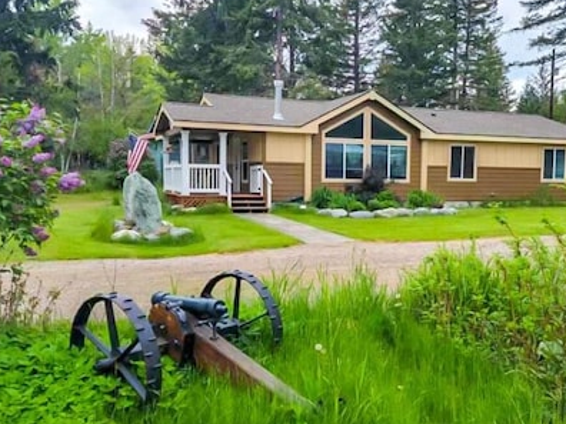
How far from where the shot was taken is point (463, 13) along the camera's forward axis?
113 ft

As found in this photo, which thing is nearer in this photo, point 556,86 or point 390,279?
point 390,279

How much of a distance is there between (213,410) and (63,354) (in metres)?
1.12

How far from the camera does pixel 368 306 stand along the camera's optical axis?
4271mm

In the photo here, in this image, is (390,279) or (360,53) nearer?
(390,279)

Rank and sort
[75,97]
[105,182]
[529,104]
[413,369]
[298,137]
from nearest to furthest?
[413,369], [298,137], [105,182], [75,97], [529,104]

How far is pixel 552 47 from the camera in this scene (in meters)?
30.4

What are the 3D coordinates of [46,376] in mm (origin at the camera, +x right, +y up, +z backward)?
(-1188, -834, -3167)

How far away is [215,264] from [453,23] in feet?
98.1

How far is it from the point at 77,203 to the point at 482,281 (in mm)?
18013

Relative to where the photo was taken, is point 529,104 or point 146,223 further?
point 529,104

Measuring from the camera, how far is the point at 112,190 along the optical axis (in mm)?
24958

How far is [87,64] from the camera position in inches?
1837

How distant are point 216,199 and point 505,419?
1524 cm

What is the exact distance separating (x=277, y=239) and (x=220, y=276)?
693cm

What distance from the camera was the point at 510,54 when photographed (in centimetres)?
3403

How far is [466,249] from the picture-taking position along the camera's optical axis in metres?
8.77

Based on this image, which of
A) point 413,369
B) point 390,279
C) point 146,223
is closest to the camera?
point 413,369

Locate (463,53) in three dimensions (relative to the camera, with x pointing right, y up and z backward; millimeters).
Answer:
(10615, 9306, -34583)

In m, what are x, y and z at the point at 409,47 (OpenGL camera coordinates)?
(6.96, 9.01, -32.62)

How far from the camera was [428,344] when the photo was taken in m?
3.60

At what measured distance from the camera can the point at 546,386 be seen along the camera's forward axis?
268 centimetres

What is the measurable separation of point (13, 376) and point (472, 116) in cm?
2194
